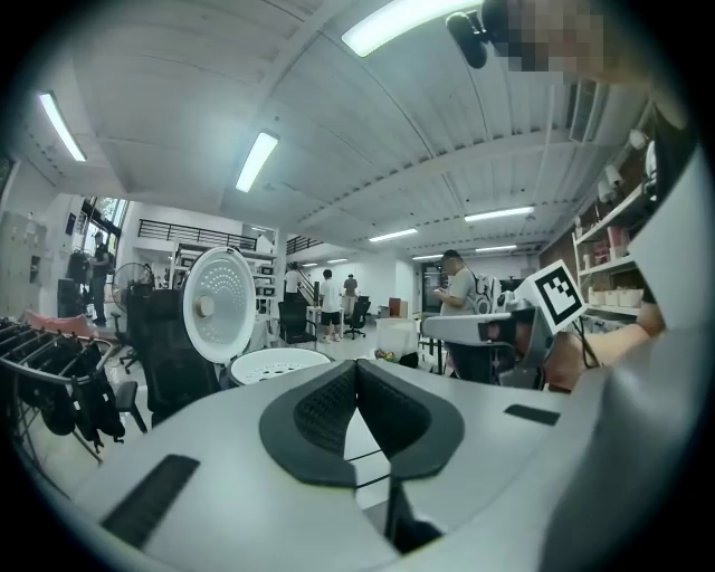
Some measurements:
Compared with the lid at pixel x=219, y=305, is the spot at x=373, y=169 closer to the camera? No
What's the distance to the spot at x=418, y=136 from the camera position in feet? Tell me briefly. The depth is 5 feet.
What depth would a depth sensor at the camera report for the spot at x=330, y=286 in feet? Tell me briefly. It's roughly 12 feet from the lens.
